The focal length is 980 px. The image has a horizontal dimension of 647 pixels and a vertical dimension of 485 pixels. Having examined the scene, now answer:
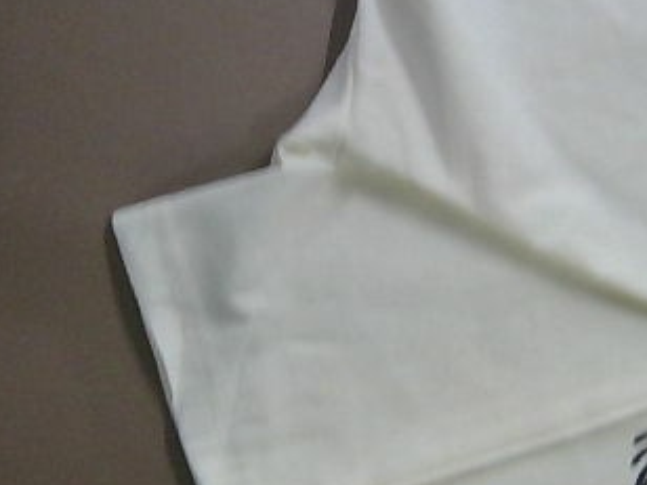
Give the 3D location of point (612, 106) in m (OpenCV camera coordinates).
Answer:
(0.101, -0.048, 0.339)

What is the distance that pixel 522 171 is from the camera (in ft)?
1.10

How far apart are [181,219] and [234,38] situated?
61 mm

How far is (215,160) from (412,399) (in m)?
0.10

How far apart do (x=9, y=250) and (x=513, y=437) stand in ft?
0.59

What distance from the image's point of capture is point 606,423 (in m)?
0.34

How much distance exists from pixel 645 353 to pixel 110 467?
18.6 centimetres

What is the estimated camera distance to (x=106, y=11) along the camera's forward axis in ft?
1.02

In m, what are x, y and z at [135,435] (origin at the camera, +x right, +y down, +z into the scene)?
(-0.061, 0.063, 0.319)

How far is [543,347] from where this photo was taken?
33.6 centimetres

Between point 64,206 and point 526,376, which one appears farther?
point 526,376

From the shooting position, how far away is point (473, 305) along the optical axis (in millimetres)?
334

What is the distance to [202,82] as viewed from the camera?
318 mm

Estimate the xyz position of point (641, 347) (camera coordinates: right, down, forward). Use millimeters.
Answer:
(111, 37, 337)

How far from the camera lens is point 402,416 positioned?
0.33m

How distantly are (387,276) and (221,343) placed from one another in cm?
6.0

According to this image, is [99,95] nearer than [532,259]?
Yes

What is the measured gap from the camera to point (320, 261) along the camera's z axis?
326 mm

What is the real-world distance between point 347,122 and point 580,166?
3.27 inches

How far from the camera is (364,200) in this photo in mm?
327

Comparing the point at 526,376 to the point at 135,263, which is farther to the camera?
the point at 526,376
